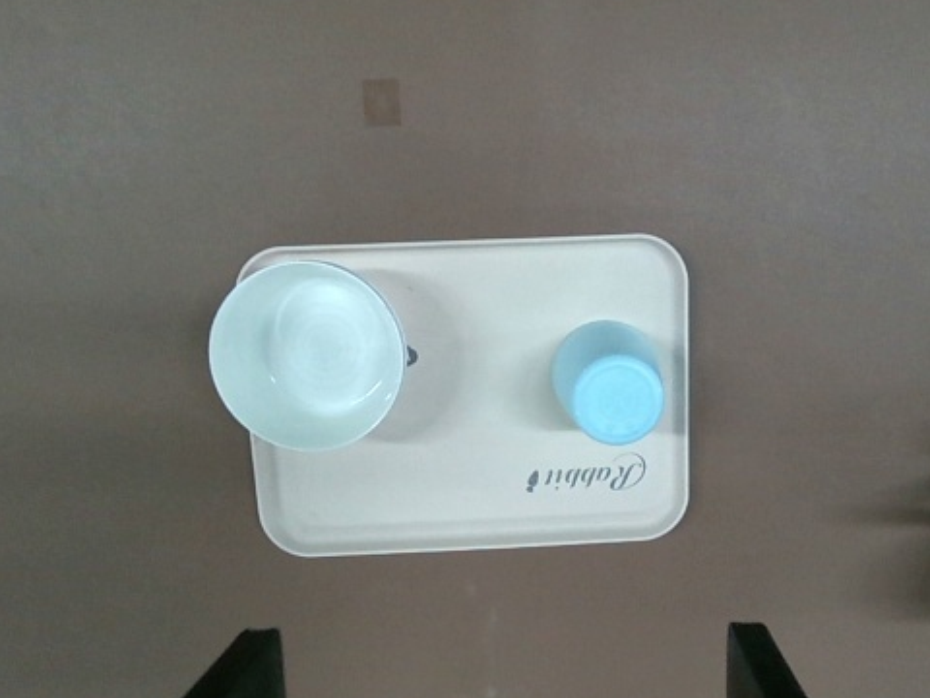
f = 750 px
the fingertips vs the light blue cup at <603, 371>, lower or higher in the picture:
Lower.
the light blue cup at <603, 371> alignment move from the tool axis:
3.7 cm to the right, 2.9 cm up.
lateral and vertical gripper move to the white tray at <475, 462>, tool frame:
4.8 cm to the left, 4.6 cm down.
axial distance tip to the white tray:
36.9 cm.
